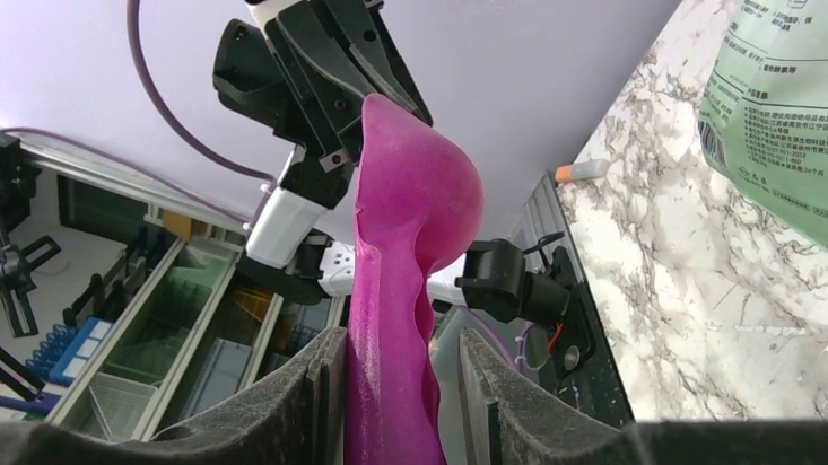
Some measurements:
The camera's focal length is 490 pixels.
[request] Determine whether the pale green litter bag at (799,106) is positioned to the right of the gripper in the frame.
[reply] yes
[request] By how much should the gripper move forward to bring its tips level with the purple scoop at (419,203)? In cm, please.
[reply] The purple scoop at (419,203): 4.6 cm.
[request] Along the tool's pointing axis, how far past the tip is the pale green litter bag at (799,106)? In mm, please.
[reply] 168 mm.
